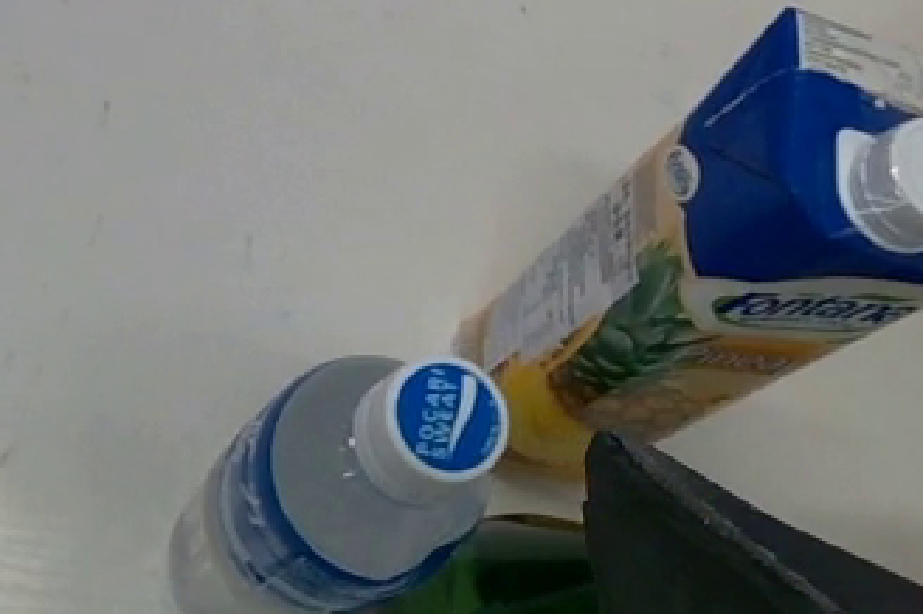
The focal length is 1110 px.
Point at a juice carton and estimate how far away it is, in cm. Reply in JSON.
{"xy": [825, 198], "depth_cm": 27.2}
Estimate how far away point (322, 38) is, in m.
0.528
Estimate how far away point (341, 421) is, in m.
0.270
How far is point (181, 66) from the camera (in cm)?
50.1
